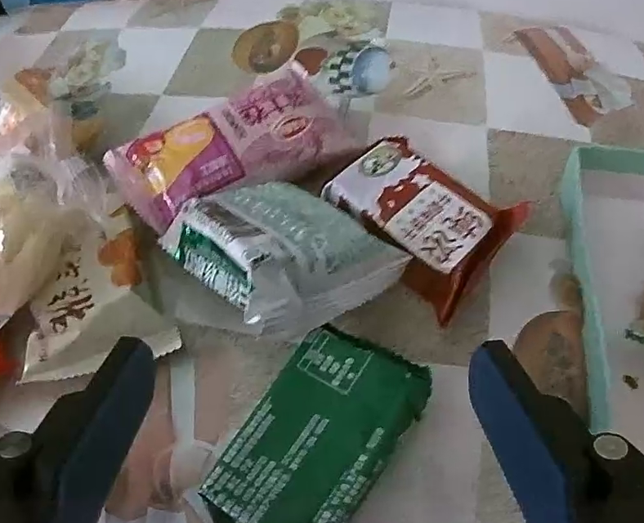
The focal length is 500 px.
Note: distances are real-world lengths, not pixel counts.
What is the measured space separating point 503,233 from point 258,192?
0.095 meters

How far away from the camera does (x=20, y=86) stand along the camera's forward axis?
0.746 feet

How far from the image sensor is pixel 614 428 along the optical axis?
15.5 cm

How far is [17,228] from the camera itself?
0.510 ft

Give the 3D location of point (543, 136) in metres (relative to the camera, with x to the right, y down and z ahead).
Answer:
(0.117, -0.063, 0.241)

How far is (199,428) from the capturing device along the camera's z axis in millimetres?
167

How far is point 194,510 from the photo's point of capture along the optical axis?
0.494ft

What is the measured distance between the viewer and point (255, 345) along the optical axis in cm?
18.6

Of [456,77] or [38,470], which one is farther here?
[456,77]

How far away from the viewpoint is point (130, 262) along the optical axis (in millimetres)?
184

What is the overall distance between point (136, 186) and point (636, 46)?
0.336m

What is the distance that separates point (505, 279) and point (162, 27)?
0.889 ft

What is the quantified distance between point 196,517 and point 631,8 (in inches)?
16.16

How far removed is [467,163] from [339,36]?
121 mm

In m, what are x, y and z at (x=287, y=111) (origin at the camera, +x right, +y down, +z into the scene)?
(-0.015, -0.064, 0.210)

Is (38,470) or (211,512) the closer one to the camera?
(38,470)

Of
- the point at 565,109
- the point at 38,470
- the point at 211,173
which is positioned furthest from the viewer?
the point at 565,109

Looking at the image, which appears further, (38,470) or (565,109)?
(565,109)

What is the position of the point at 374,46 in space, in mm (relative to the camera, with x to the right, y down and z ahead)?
(32, -127, 280)

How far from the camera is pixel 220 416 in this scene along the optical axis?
6.68 inches

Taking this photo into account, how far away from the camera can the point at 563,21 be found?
310 millimetres

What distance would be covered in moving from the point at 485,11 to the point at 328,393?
0.941 feet

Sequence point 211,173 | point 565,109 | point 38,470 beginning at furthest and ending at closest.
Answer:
1. point 565,109
2. point 211,173
3. point 38,470
